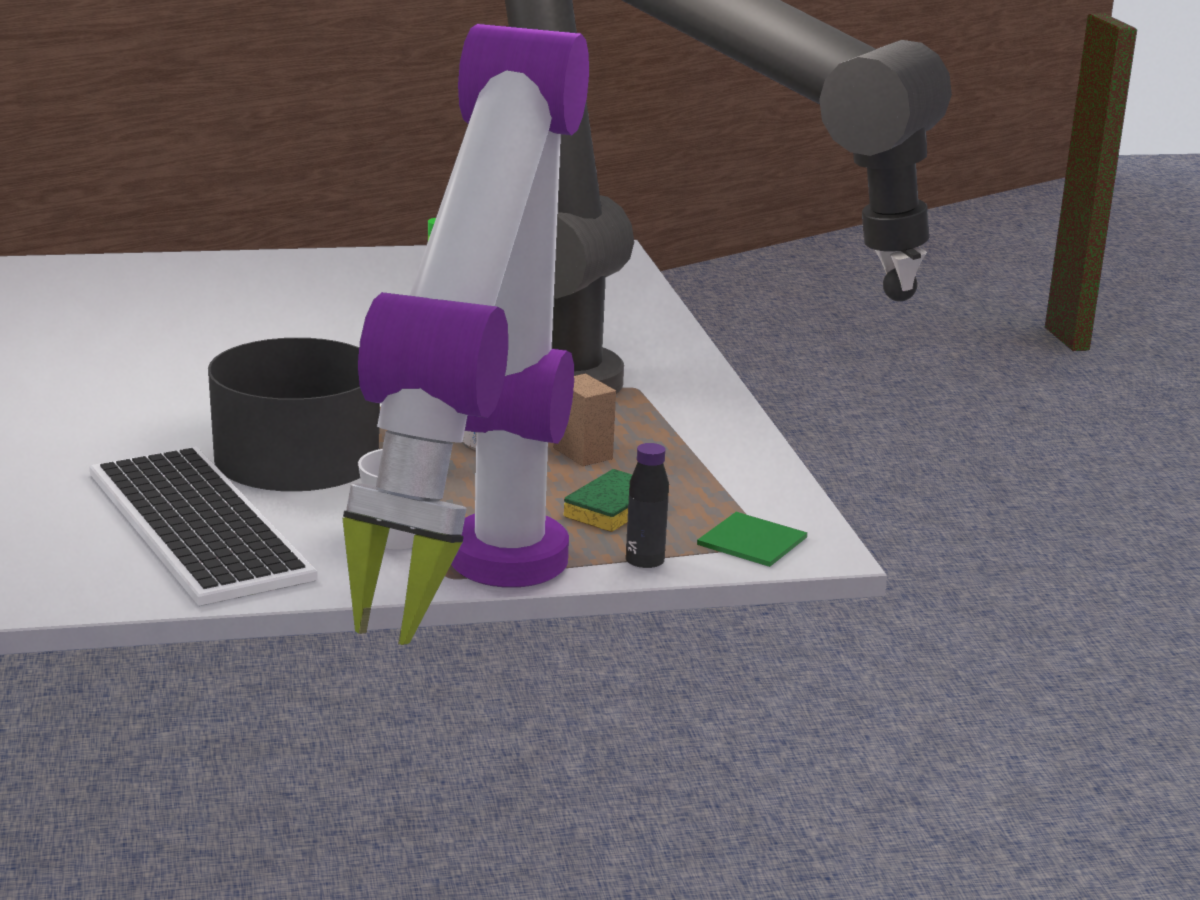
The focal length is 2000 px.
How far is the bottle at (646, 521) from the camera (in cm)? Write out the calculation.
True span ≈ 13.8 cm
Edges: (644, 567), (651, 443)
Span in pixels = √((651 - 644)² + (567 - 443)²) = 124 px
Distance = focal length · true span / span in pixels = 2000 · 13.8 / 124 = 222.6 cm
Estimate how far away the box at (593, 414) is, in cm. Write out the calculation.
True span ≈ 10.0 cm
Edges: (579, 463), (603, 384)
Span in pixels = √((603 - 579)² + (463 - 384)²) = 83 px
Distance = focal length · true span / span in pixels = 2000 · 10.0 / 83 = 241.0 cm
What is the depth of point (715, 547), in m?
2.191
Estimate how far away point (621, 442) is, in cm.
245.7
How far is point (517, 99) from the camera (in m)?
1.878
